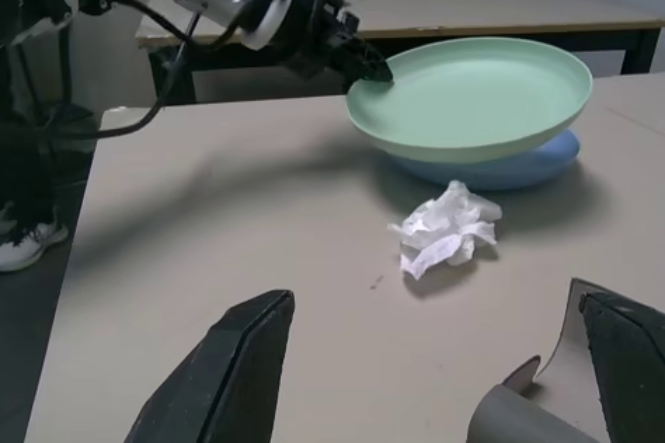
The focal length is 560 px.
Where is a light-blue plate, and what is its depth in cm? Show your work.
Position in the image: (521, 166)
Opposite edges: (418, 177), (577, 154)
Apparent size = sqrt((577 - 418)^2 + (177 - 154)^2) = 161 px
Physical size ≈ 13.4 cm
Depth = focal length * physical size / apparent size = 560 * 13.4 / 161 = 46.6 cm
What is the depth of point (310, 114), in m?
0.62
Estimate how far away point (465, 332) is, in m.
0.31
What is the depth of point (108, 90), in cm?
221.4
